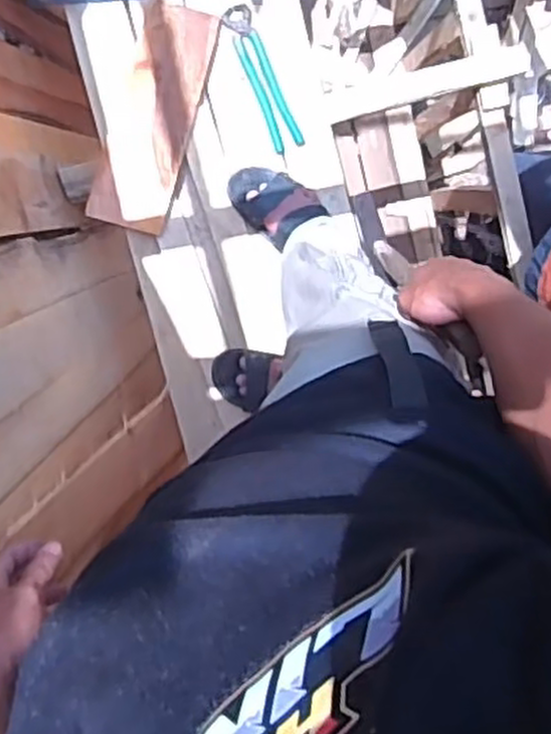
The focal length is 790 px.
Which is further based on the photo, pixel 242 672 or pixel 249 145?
pixel 249 145

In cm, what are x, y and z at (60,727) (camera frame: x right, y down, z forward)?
(-8.0, 13.7, 33.6)

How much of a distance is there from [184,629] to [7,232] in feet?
2.907

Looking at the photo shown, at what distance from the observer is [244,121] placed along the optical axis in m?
1.283

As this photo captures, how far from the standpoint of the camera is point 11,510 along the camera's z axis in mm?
932

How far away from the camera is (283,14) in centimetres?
126.6

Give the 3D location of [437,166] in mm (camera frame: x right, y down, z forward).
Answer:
(518, -643, 2406)

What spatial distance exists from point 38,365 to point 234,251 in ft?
1.240

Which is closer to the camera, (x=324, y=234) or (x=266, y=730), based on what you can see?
(x=266, y=730)

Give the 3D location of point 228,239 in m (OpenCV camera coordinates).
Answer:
(-0.075, -0.218, 1.325)

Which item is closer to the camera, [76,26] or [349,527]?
[349,527]

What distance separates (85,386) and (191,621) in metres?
0.951

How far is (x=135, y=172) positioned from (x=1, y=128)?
0.699ft

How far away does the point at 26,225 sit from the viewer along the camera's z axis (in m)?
1.168

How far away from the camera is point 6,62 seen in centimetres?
124.6

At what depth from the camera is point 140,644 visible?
0.335m

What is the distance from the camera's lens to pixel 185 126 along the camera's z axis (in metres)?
1.275

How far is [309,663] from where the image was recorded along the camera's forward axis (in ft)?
0.866

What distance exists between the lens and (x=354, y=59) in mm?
2026

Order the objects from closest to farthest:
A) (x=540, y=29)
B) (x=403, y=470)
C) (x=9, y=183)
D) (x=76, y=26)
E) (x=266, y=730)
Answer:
(x=266, y=730)
(x=403, y=470)
(x=9, y=183)
(x=76, y=26)
(x=540, y=29)

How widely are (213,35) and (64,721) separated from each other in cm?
113.9

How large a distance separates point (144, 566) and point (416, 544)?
0.138 metres

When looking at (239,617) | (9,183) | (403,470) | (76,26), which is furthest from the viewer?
(76,26)
